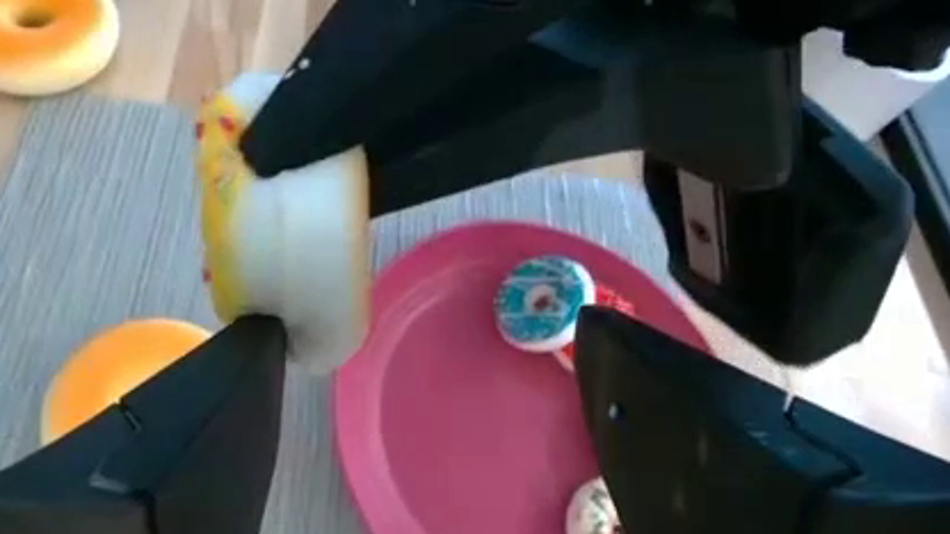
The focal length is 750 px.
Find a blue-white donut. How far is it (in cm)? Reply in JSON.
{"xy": [549, 288], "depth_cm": 35.4}
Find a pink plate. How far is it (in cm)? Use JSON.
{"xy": [467, 459], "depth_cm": 32.7}
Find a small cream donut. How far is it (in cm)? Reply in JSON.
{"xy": [30, 28], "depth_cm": 37.3}
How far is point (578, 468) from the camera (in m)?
0.34
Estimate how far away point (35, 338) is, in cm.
31.5
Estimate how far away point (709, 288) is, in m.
0.16
